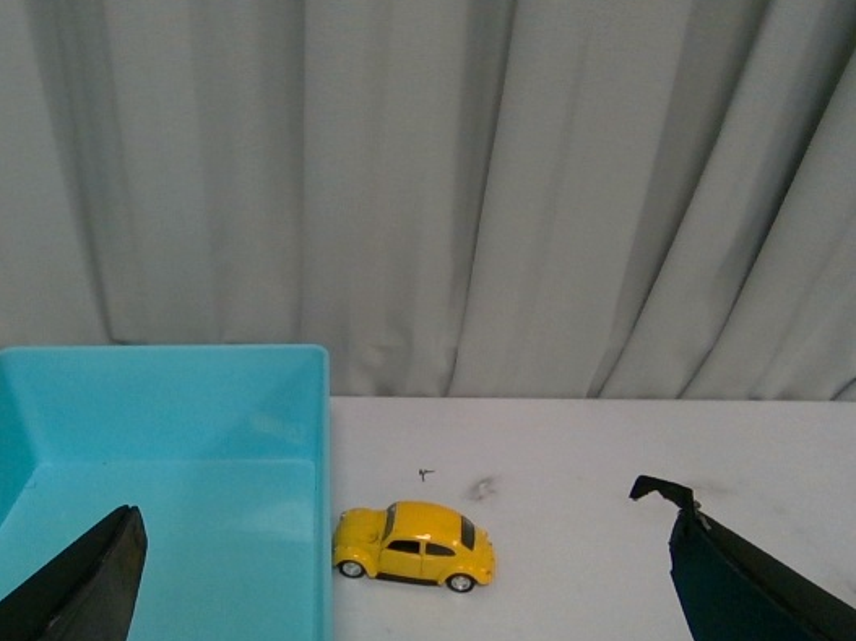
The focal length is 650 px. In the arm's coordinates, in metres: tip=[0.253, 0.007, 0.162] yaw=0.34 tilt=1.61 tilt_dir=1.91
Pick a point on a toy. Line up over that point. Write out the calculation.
Toy: pixel (416, 544)
Spot straight below the gripper: below the picture
Error right in the picture ≈ 0.047 m
Error up in the picture ≈ 0.228 m
Picture right, in the arm's axes = (cos(yaw), sin(yaw)) = (cos(0.34), sin(0.34)) = (0.943, 0.333)
Picture up, in the arm's axes = (-sin(yaw), cos(yaw)) = (-0.333, 0.943)
Move = error right × picture right + error up × picture up = 0.047 × (0.943, 0.333) + 0.228 × (-0.333, 0.943) = (-0.032, 0.231) m
New position = tip + move = (0.253, 0.007) + (-0.032, 0.231) = (0.221, 0.238) m
Length of the move = √((-0.032)² + 0.231²) = 0.233 m
Lined up already (within 0.02 m)? 0.233 ≥ 0.02, so no
